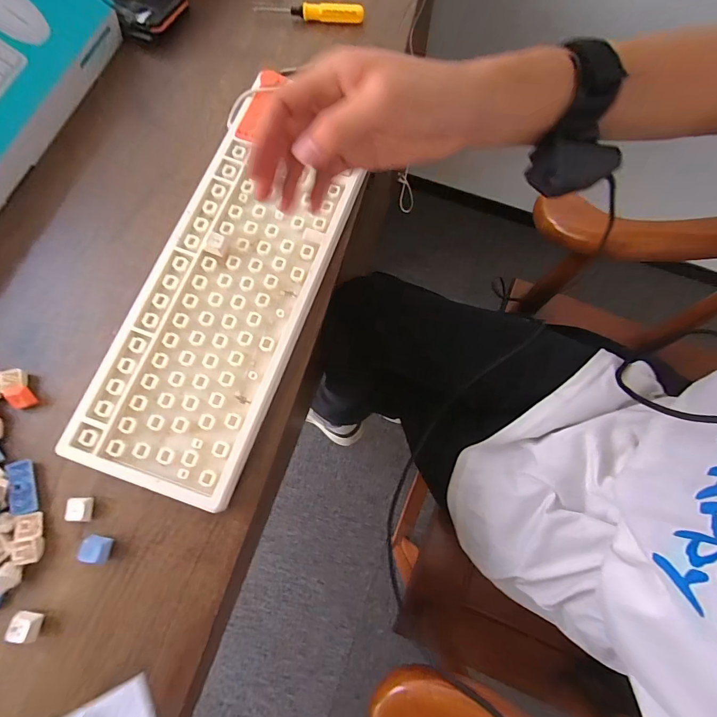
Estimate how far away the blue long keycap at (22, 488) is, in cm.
31.4
